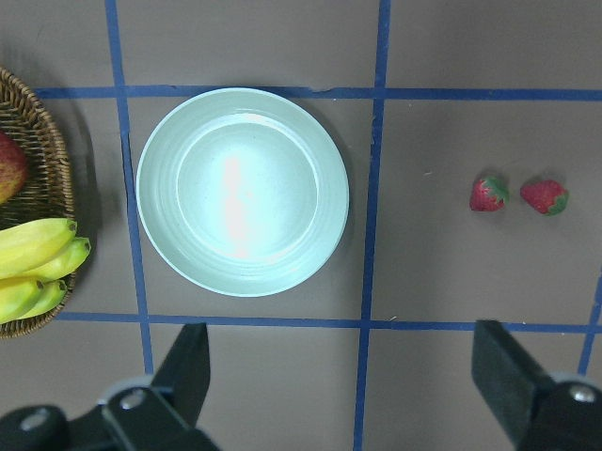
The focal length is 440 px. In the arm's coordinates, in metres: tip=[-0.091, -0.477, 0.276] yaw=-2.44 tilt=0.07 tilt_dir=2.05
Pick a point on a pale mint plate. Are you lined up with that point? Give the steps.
Pale mint plate: pixel (243, 188)
Spot straight below the gripper: (331, 189)
Gap right in the picture ~ -0.085 m
Gap up in the picture ~ 0.001 m
Picture right, in the arm's axes = (cos(yaw), sin(yaw)) = (cos(-2.44), sin(-2.44)) = (-0.764, -0.645)
Picture up, in the arm's axes = (-sin(yaw), cos(yaw)) = (0.645, -0.764)
Move = gap right * picture right + gap up * picture up = -0.085 * (-0.764, -0.645) + 0.001 * (0.645, -0.764) = (0.066, 0.054) m
Target = tip + move = (-0.091, -0.477) + (0.066, 0.054) = (-0.025, -0.423) m
Distance to move = sqrt(0.066**2 + 0.054**2) = 0.085 m
Lined up (within 0.02 m)? 0.085 >= 0.02, so no
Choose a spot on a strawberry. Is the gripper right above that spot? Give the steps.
Strawberry: pixel (546, 196)
Spot straight below the gripper: (331, 189)
Gap right in the picture ~ 0.192 m
Gap up in the picture ~ -0.007 m
Picture right, in the arm's axes = (cos(yaw), sin(yaw)) = (cos(-2.44), sin(-2.44)) = (-0.764, -0.645)
Picture up, in the arm's axes = (-sin(yaw), cos(yaw)) = (0.645, -0.764)
Move = gap right * picture right + gap up * picture up = 0.192 * (-0.764, -0.645) + (-0.007) * (0.645, -0.764) = (-0.151, -0.118) m
Target = tip + move = (-0.091, -0.477) + (-0.151, -0.118) = (-0.242, -0.595) m
Distance to move = sqrt((-0.151)**2 + (-0.118)**2) = 0.192 m
Lined up (within 0.02 m)? 0.192 >= 0.02, so no
